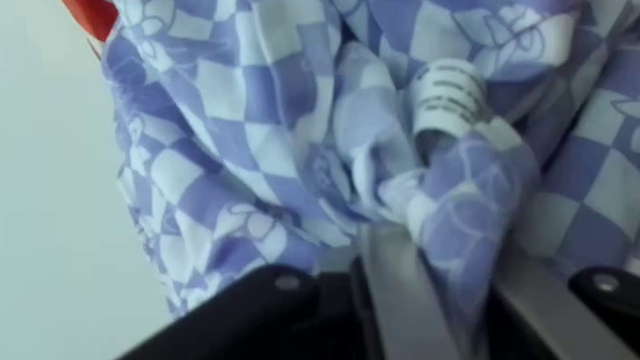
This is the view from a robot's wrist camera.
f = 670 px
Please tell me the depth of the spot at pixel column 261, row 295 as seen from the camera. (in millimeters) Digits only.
116
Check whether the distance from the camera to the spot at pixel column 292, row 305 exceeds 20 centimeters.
nope
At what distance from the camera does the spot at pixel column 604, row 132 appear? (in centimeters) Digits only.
16.0
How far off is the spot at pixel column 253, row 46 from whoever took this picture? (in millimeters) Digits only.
149
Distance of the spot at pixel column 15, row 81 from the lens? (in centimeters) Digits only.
43.3
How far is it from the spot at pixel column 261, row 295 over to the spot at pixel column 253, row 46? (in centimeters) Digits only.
6.0
